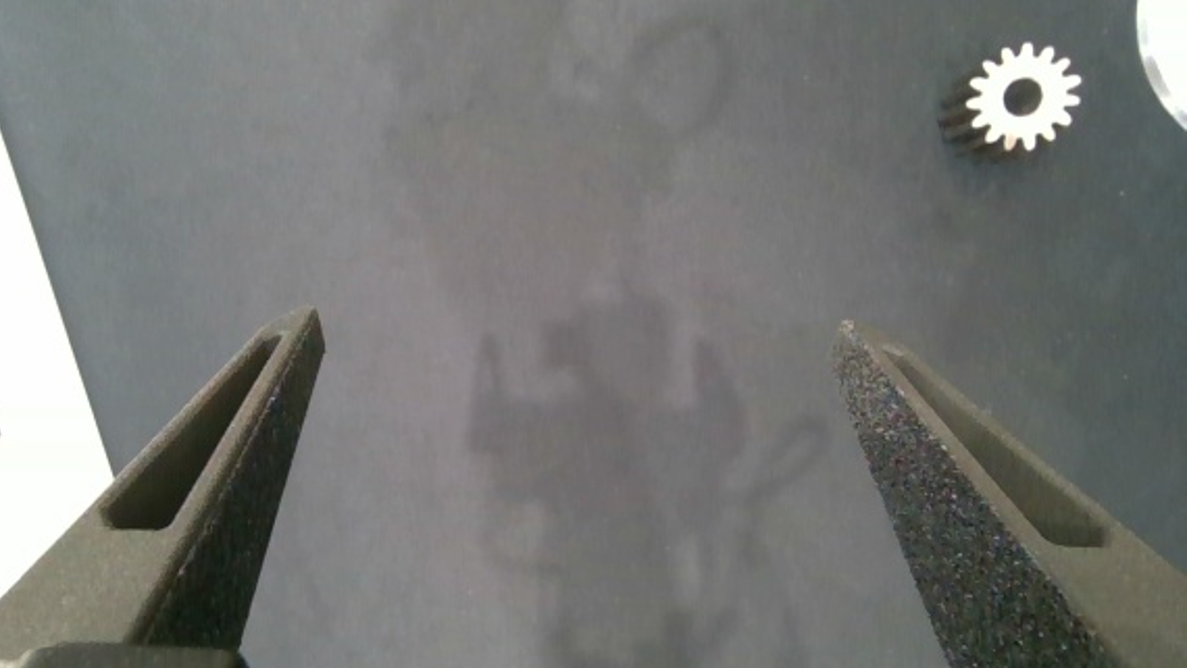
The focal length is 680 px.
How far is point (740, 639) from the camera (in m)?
0.34
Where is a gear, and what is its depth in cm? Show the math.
Pixel: (1004, 111)
Opposite edges: (982, 74), (1048, 140)
Size in the image = sqrt((1048 - 982)^2 + (140 - 74)^2) = 93 px
Real size: about 3.8 cm
Depth = focal length * real size / size in the image = 680 * 3.8 / 93 = 27.8 cm
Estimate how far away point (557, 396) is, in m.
0.34
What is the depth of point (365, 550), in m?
0.36
